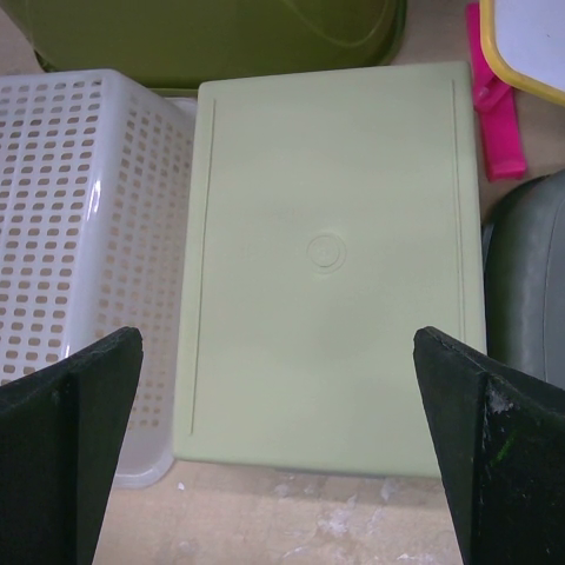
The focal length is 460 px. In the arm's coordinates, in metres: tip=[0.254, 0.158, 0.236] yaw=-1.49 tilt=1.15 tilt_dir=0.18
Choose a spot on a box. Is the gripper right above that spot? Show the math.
Box: pixel (326, 252)
Spot straight below the gripper: (328, 369)
Error right in the image ≈ 0.001 m
Error up in the image ≈ 0.073 m
Image right, in the arm's axes = (cos(yaw), sin(yaw)) = (cos(-1.49), sin(-1.49)) = (0.081, -0.997)
Image up, in the arm's axes = (-sin(yaw), cos(yaw)) = (0.997, 0.081)
Move = error right × image right + error up × image up = 0.001 × (0.081, -0.997) + 0.073 × (0.997, 0.081) = (0.073, 0.005) m
Target = tip + move = (0.254, 0.158) + (0.073, 0.005) = (0.327, 0.163) m
Length of the move = √(0.073² + 0.005²) = 0.073 m
Lined up (within 0.02 m)? 0.073 ≥ 0.02, so no
